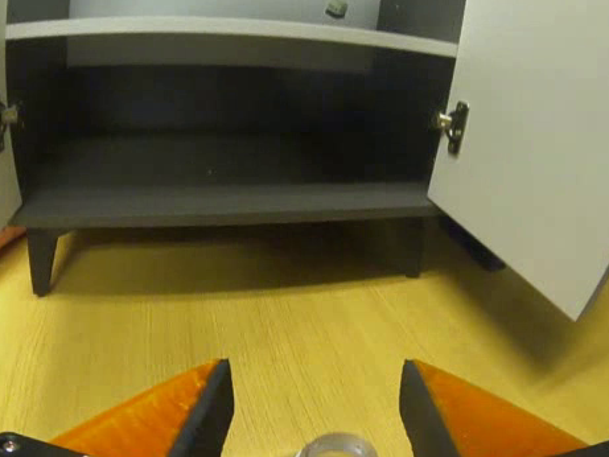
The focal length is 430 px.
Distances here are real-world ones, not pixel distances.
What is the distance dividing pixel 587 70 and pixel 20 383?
1.780 ft

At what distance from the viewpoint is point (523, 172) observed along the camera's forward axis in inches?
11.90

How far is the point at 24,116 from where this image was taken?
13.96 inches

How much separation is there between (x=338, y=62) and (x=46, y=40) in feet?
1.347

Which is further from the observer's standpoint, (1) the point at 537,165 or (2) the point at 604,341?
(2) the point at 604,341

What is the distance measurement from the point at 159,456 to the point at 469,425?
0.269 ft

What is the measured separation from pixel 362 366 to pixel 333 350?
0.033 metres

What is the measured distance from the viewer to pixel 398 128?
518 mm

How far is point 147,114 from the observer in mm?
565

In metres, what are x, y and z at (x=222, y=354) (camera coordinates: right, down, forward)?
(-0.075, 0.132, 0.368)

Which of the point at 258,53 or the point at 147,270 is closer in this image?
the point at 147,270

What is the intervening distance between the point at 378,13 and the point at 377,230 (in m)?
0.388

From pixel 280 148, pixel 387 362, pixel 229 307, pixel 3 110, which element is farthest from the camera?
pixel 280 148

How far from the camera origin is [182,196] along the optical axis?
39.6 cm

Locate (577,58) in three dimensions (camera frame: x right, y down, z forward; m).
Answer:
(0.195, -0.133, 0.232)

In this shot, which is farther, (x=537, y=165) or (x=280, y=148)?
(x=280, y=148)

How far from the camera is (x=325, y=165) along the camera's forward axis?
493mm

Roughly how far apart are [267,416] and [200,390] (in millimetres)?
220

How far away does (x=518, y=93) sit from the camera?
0.297m

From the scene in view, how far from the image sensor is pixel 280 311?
16.77 inches

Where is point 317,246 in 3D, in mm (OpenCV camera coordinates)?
(17, 26, 534)

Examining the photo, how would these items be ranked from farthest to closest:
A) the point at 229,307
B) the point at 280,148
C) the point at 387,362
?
the point at 280,148 > the point at 229,307 > the point at 387,362

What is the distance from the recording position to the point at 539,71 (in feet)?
0.887
